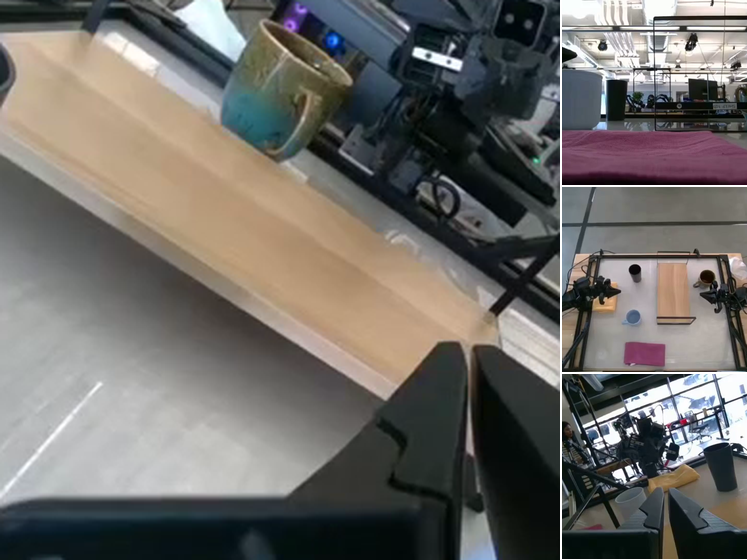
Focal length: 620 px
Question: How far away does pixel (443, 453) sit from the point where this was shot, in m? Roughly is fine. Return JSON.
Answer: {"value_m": 0.06}

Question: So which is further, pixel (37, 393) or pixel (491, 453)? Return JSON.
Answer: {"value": "pixel (37, 393)"}

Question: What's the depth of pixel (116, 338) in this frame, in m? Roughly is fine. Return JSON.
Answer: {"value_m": 0.33}

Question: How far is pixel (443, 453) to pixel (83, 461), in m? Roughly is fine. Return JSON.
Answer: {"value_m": 0.23}

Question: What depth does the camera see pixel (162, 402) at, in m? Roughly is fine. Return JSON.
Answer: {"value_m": 0.31}

